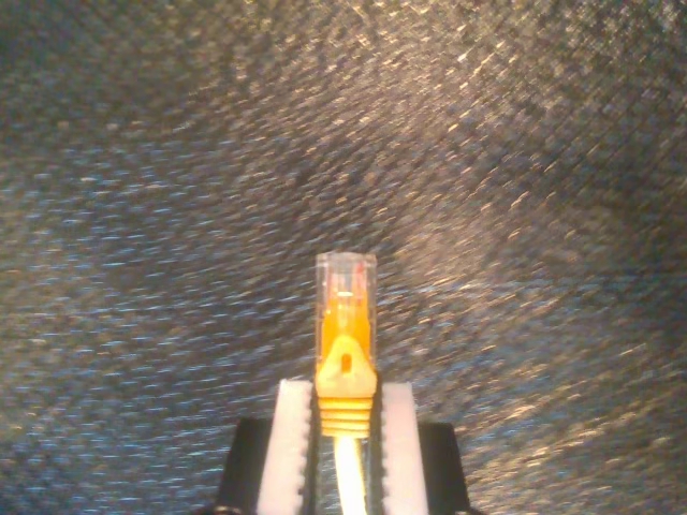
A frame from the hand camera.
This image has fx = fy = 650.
The surface at [203, 229] is at a depth of 304 mm.
From the surface at [602, 293] to the surface at [571, 334] it is 23 mm.
In camera coordinates, the surface at [553, 232] has a depth of 296 mm.
Relative to the camera, the surface at [154, 178] sits at a depth of 305 mm.
The estimated depth of the surface at [8, 26] from the camera is 310 mm.
